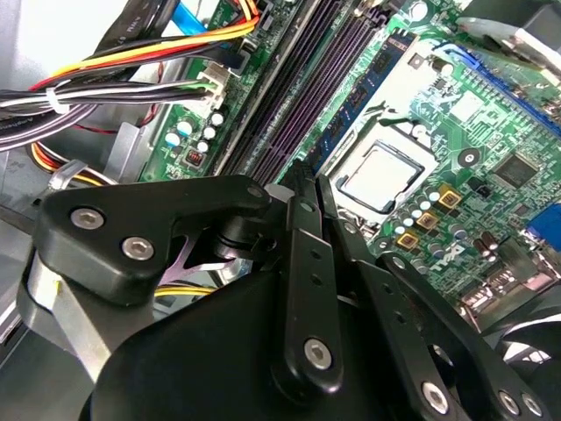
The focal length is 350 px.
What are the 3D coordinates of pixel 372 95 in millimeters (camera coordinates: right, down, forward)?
(46, -56, 172)

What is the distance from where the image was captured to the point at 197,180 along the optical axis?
4.22 inches

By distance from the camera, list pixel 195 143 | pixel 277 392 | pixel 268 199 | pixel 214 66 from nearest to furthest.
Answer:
pixel 277 392
pixel 268 199
pixel 214 66
pixel 195 143

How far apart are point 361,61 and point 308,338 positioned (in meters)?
0.145

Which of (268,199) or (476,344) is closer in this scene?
(476,344)

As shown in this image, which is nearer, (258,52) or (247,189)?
(247,189)

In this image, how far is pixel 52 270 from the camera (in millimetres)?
72

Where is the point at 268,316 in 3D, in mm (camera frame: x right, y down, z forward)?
(-2, 24, 78)

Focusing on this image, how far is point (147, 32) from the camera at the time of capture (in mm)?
120

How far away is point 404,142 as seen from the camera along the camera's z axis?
187 mm

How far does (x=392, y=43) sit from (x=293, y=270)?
0.133 m

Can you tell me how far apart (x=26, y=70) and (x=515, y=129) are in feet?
0.892

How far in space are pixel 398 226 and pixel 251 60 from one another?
0.131 metres

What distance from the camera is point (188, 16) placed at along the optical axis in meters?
0.126

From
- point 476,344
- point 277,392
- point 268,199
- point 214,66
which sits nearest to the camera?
point 277,392

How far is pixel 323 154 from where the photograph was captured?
172 millimetres

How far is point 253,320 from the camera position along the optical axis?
7.5 centimetres

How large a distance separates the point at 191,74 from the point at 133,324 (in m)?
0.136

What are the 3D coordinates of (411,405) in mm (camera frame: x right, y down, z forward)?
(24, 36, 62)

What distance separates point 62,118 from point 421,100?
166mm

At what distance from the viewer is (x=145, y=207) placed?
0.086 meters

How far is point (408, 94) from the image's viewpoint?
0.177 meters
